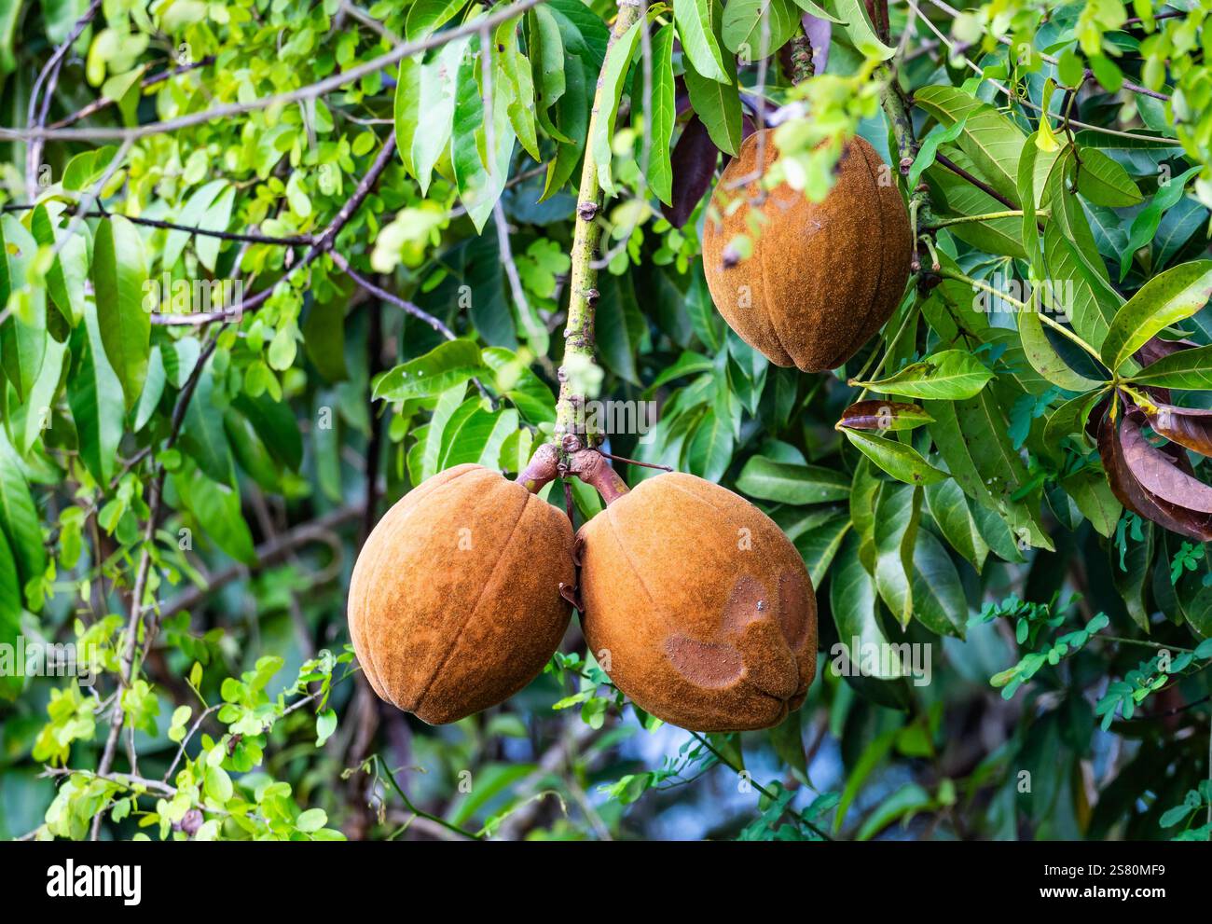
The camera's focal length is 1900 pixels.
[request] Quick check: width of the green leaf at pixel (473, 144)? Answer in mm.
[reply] 37 mm
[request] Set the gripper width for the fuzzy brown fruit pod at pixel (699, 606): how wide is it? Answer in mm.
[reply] 126 mm
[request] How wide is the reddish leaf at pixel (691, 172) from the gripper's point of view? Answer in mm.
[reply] 29 mm
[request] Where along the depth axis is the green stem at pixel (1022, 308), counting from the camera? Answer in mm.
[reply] 1172 mm
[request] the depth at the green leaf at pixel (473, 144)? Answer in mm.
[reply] 1206 mm
